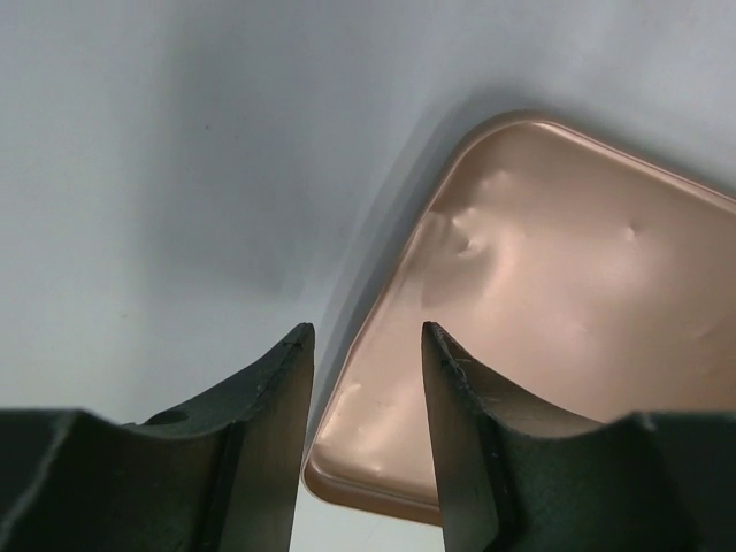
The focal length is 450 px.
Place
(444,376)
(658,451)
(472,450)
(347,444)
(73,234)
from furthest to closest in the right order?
(347,444)
(73,234)
(444,376)
(472,450)
(658,451)

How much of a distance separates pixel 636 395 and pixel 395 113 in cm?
15.7

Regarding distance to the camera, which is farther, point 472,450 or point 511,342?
point 511,342

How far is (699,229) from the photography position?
0.151 metres

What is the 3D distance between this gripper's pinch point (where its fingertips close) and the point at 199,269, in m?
0.061

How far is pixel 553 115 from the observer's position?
0.130 m

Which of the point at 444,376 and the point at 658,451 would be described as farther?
the point at 444,376

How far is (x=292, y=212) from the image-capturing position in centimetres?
14.3

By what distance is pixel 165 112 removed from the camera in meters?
0.126

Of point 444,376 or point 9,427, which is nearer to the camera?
point 9,427

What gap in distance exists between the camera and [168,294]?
0.517 feet

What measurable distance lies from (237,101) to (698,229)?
155 mm

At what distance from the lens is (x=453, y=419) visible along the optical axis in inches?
3.43

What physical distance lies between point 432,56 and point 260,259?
82 millimetres

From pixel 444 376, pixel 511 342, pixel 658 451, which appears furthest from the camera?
pixel 511 342

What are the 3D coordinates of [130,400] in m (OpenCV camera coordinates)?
(-0.100, 0.050, 0.184)

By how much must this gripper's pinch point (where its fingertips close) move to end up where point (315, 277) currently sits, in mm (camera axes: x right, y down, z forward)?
(-18, -18, 6)

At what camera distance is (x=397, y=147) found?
0.439 ft

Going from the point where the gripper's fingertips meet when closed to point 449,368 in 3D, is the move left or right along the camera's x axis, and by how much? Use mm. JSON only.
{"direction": "right", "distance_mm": 19}

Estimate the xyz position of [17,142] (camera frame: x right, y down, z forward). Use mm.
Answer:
(-103, -40, 129)

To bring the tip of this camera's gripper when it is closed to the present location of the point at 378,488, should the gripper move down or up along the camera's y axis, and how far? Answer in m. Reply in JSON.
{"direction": "down", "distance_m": 0.084}

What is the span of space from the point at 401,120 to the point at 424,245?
4.2 cm

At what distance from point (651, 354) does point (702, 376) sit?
29 millimetres

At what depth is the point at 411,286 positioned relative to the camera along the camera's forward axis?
15.9 cm

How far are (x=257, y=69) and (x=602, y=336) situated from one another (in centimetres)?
15.4

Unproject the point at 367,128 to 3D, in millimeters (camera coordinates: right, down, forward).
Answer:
(-1, -44, 131)

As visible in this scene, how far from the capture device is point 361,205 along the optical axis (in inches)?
5.62
